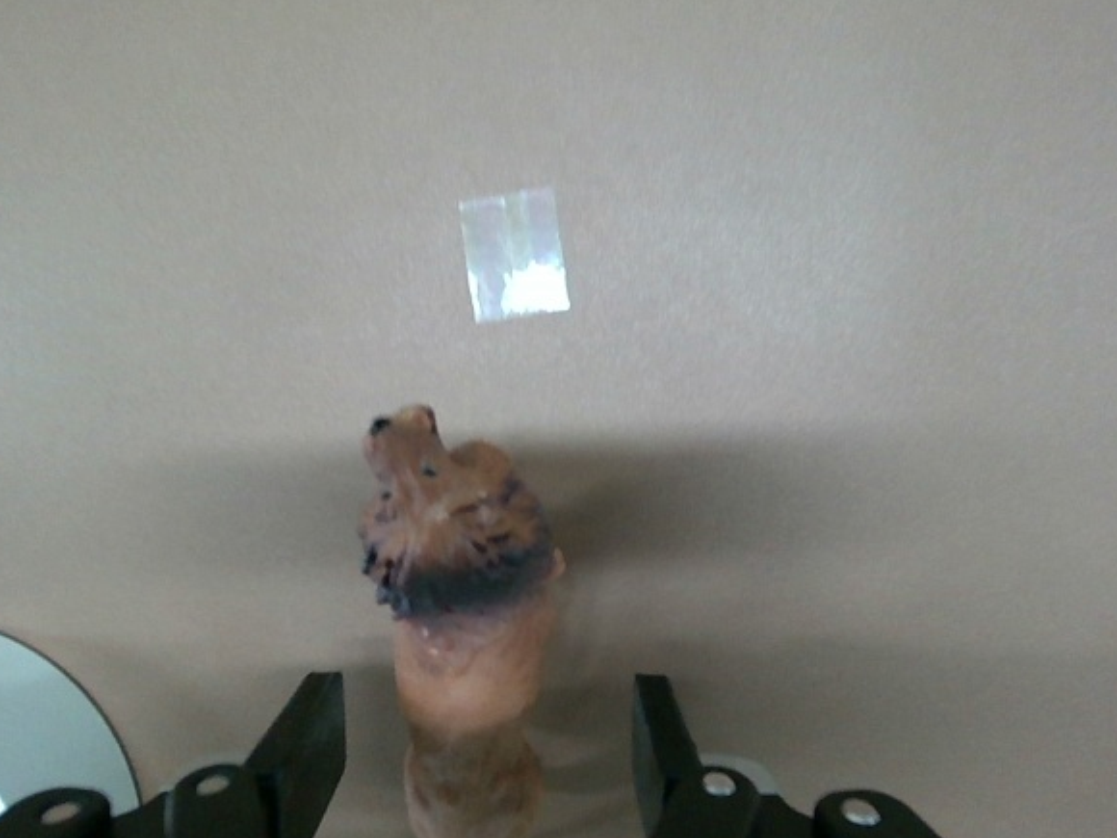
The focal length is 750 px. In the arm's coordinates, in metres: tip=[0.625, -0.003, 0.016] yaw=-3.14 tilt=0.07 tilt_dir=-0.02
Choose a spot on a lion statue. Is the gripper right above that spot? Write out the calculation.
Lion statue: pixel (459, 621)
Where the gripper would land: (486, 710)
Gap right in the picture ≈ 0.001 m
Gap up in the picture ≈ 0.033 m
Picture right, in the arm's axes = (cos(yaw), sin(yaw)) = (cos(-3.14), sin(-3.14)) = (-1.000, -0.002)
Picture up, in the arm's axes = (-sin(yaw), cos(yaw)) = (0.002, -1.000)
Move = gap right × picture right + gap up × picture up = 0.001 × (-1.000, -0.002) + 0.033 × (0.002, -1.000) = (-0.001, -0.033) m
Goal = tip + move = (0.625, -0.003) + (-0.001, -0.033) = (0.624, -0.036) m
Length of the move = √((-0.001)² + (-0.033)²) = 0.033 m
Lined up (within 0.02 m)? 0.033 ≥ 0.02, so no
